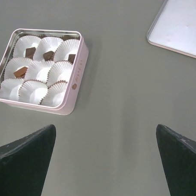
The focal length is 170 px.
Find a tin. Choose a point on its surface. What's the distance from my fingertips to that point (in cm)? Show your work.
Where the fingertips would meet: at (105, 128), depth ≈ 14.9 cm
Tin: at (75, 82), depth ≈ 36.5 cm
Forward = object depth - fingertip depth = 36.5 - 14.9 = 21.6 cm
Right of the fingertips ≈ -7.0 cm
Down from the fingertips ≈ -6.9 cm
Straight-line distance = sqrt(forward^2 + right^2 + down^2) = sqrt(21.6^2 + (-7.0)^2 + (-6.9)^2) = 23.7 cm
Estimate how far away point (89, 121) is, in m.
0.36
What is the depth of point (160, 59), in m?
0.38
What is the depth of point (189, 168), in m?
0.09
